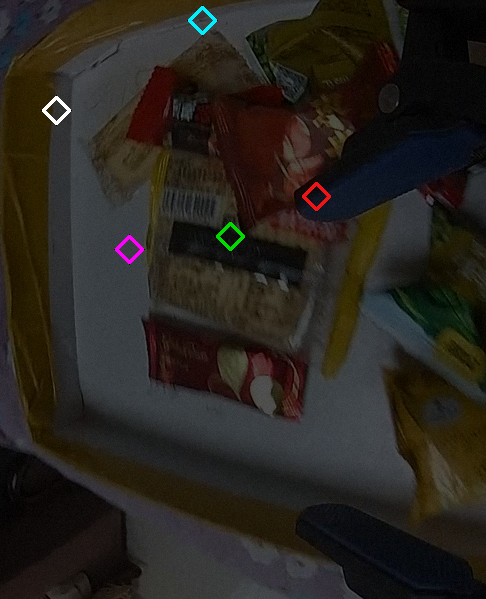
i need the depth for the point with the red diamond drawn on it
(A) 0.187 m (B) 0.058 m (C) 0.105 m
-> (C) 0.105 m
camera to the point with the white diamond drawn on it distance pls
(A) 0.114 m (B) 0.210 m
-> (B) 0.210 m
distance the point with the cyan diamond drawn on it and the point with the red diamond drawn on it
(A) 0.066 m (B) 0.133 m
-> (B) 0.133 m
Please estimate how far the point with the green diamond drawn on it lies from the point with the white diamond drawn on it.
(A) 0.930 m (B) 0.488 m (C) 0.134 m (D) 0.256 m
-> (C) 0.134 m
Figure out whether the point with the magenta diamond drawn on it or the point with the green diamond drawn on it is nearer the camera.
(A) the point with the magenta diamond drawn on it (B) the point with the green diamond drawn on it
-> (B) the point with the green diamond drawn on it
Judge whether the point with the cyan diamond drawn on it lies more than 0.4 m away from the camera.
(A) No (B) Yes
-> (A) No
